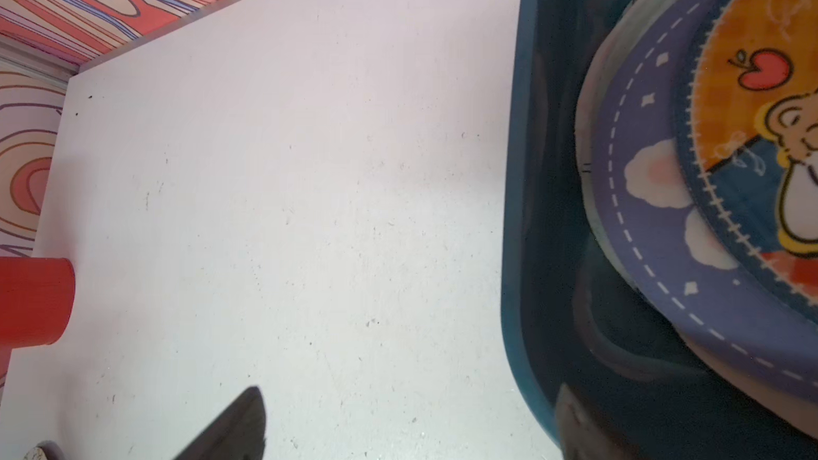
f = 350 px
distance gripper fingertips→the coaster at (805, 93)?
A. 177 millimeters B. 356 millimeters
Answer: A. 177 millimeters
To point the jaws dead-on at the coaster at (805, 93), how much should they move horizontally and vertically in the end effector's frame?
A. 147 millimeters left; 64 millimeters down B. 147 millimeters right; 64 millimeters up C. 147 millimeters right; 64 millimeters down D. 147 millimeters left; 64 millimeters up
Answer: B. 147 millimeters right; 64 millimeters up
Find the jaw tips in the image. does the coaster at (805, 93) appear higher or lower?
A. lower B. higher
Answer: B. higher
